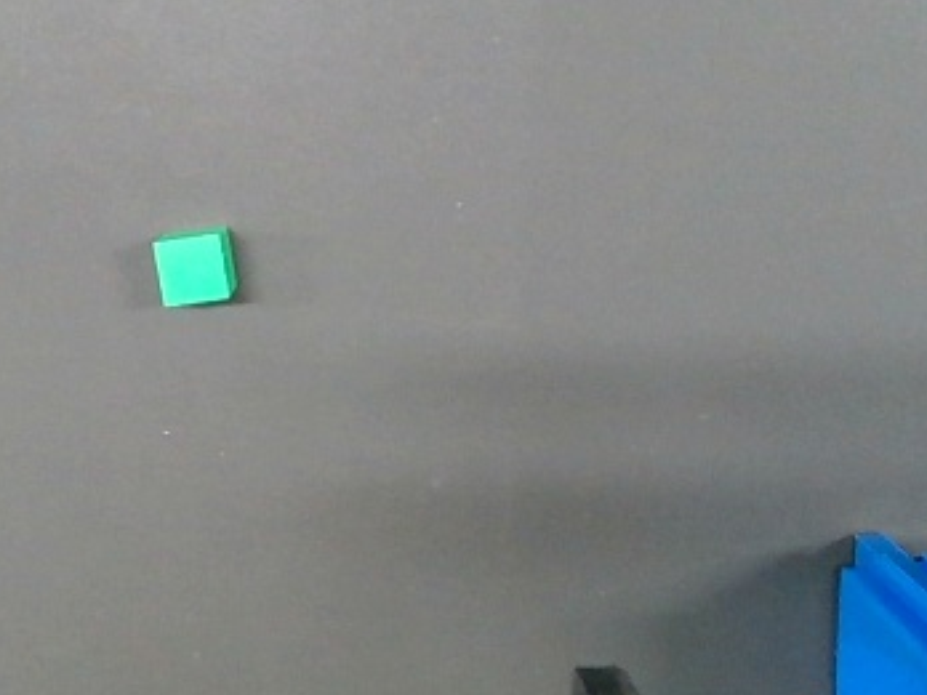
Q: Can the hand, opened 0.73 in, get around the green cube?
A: No.
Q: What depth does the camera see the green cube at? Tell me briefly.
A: Maybe 22.1 in.
